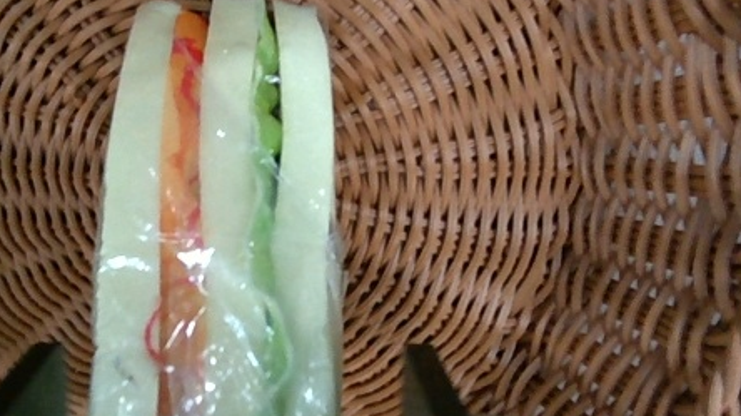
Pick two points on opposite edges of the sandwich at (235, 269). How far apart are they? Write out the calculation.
True span ≈ 4.9 cm
Opposite edges: (95, 269), (341, 269)
Span in the image = 341 - 95 = 246 px
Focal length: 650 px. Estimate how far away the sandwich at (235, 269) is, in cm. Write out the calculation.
Depth = focal length × true span / span in the image = 650 × 4.9 / 246 = 12.9 cm
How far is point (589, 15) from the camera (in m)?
0.165
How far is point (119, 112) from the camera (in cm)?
13.8
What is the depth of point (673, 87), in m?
0.151
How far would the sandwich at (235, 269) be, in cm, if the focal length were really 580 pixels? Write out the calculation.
Depth = focal length × true span / span in the image = 580 × 4.9 / 246 = 11.6 cm
